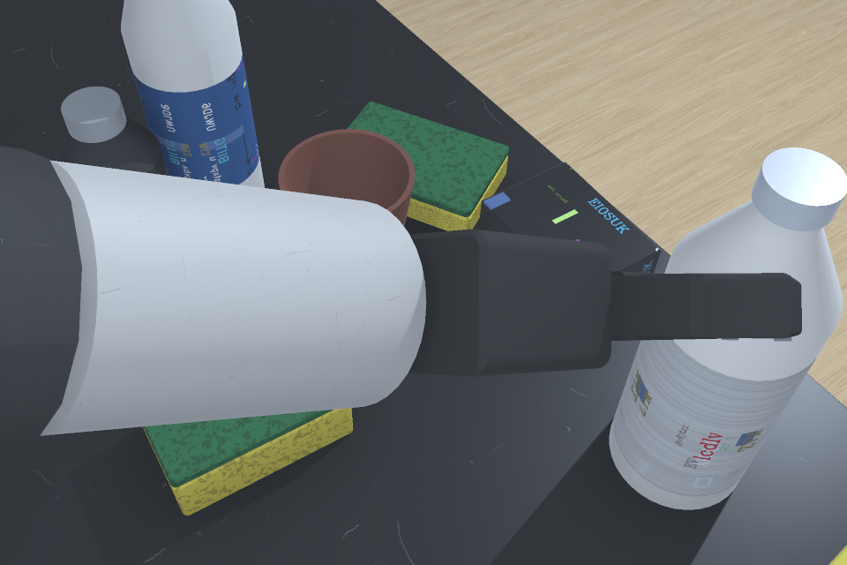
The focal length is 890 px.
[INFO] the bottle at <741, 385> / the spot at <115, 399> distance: 0.28 metres.
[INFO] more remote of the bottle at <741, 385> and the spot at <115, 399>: The bottle at <741, 385>.
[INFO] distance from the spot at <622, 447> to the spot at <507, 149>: 0.22 metres.
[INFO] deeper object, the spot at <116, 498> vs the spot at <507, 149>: The spot at <507, 149>.
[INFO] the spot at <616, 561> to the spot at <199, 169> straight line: 0.31 metres.
